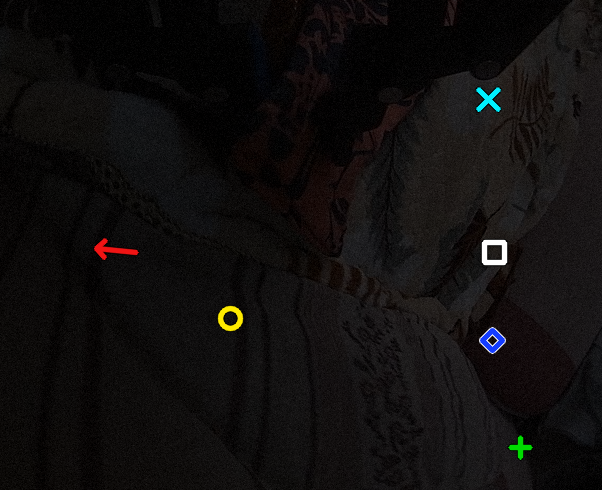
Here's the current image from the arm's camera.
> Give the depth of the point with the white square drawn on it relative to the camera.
~0.322 m
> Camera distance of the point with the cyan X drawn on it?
~0.221 m
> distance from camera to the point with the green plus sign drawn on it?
~0.340 m
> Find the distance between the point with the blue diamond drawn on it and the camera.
~0.336 m
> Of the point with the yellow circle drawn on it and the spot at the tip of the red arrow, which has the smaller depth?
The spot at the tip of the red arrow
